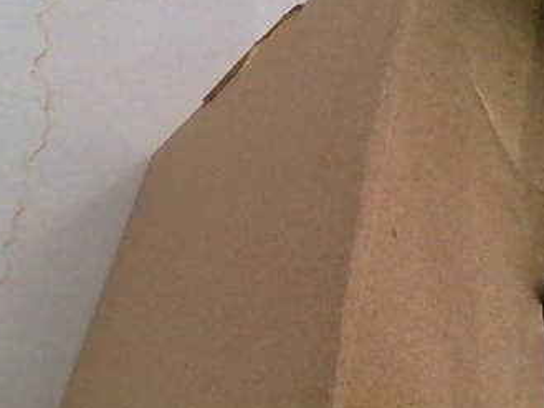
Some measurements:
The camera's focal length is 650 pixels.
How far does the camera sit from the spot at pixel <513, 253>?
11.1 centimeters
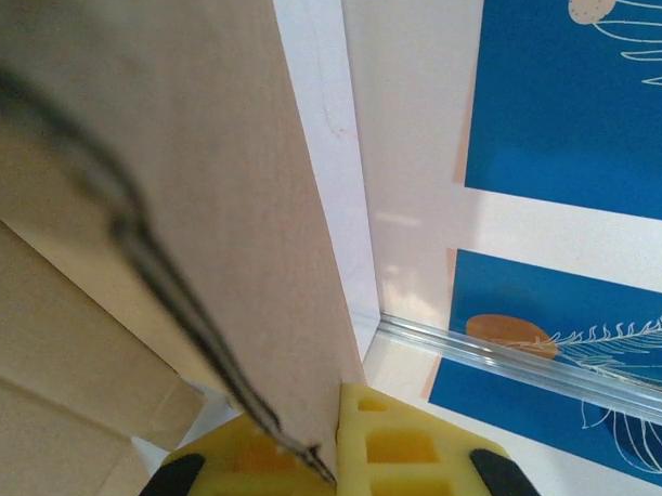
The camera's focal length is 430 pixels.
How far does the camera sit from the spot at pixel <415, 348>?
86.7 centimeters
